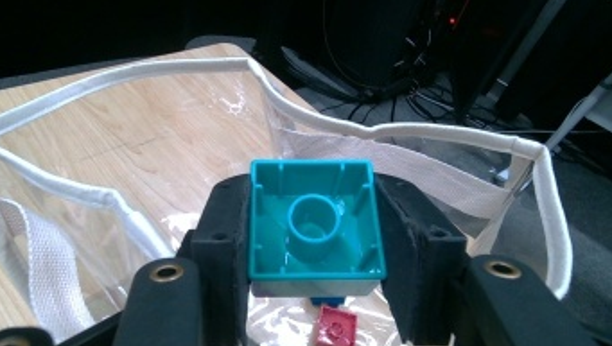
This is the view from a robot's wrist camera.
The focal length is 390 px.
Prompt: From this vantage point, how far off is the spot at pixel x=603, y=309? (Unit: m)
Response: The distance from the camera to the spot at pixel x=603, y=309 is 1.260 meters.

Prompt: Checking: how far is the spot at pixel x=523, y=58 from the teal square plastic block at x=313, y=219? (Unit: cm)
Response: The Euclidean distance from the spot at pixel x=523, y=58 to the teal square plastic block at x=313, y=219 measures 205.6 centimeters.

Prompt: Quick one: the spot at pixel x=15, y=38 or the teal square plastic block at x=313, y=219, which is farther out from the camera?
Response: Between the teal square plastic block at x=313, y=219 and the spot at pixel x=15, y=38, the greater distance from the camera belongs to the spot at pixel x=15, y=38.

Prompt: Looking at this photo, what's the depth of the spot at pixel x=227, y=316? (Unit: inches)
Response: From where the picture was taken, the spot at pixel x=227, y=316 is about 2.8 inches away.

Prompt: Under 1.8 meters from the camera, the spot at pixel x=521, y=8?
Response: yes

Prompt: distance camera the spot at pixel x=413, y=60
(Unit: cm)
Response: In camera coordinates, the spot at pixel x=413, y=60 has a depth of 178.4 centimeters.

